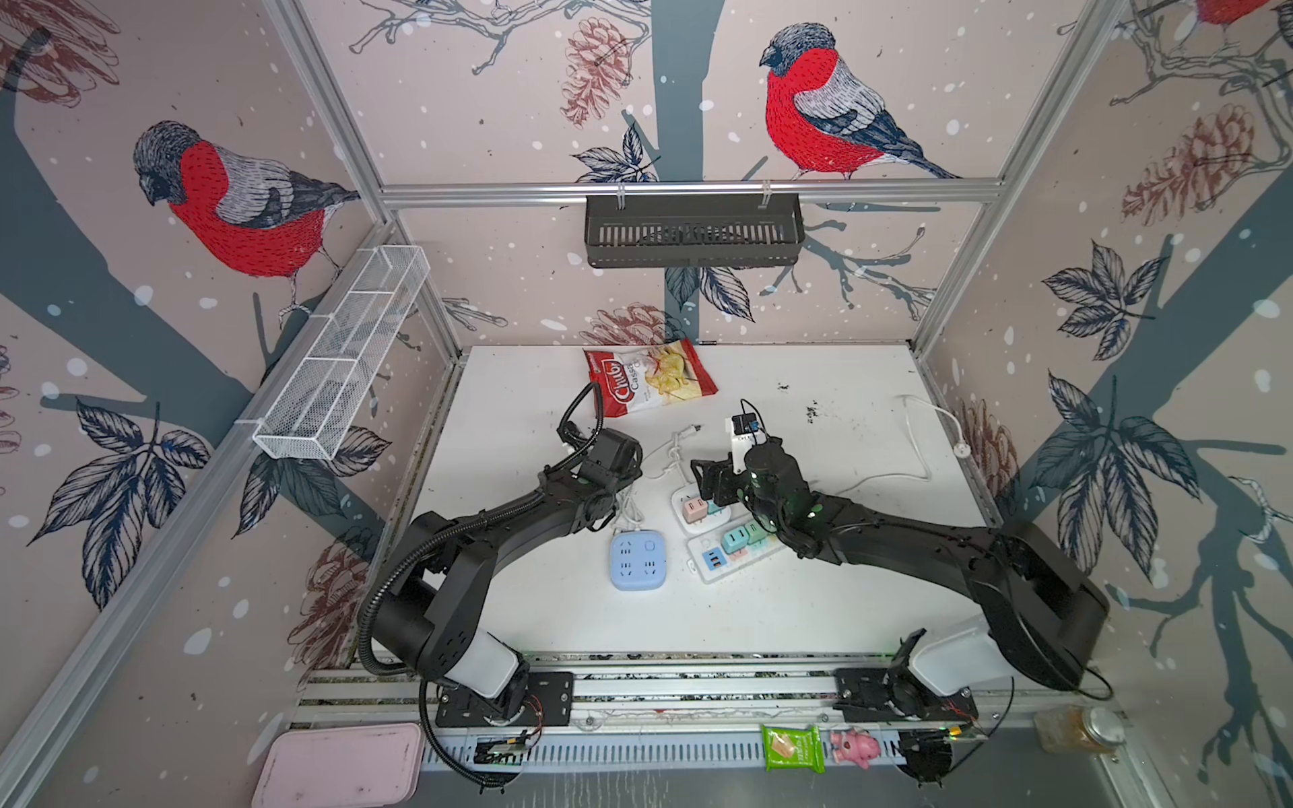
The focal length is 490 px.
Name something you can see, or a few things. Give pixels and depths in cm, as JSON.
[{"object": "white power strip cable", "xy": [962, 450], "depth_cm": 101.7}, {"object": "green snack packet", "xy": [783, 749], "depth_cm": 69.5}, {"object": "pink pig toy", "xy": [862, 747], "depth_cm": 68.5}, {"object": "pink tray", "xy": [380, 755], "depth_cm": 68.8}, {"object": "white wire shelf", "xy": [384, 287], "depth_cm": 92.0}]
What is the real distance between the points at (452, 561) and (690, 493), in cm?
52.4
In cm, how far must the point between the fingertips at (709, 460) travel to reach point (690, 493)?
11.1
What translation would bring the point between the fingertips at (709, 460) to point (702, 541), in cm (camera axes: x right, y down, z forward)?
-1.2, 14.7, 1.7
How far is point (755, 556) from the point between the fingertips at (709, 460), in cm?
18.8
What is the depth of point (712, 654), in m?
0.808
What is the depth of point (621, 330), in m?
1.245
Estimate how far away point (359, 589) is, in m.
0.906
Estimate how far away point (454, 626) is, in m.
0.445
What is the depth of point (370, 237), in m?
0.937
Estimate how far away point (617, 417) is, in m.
1.082
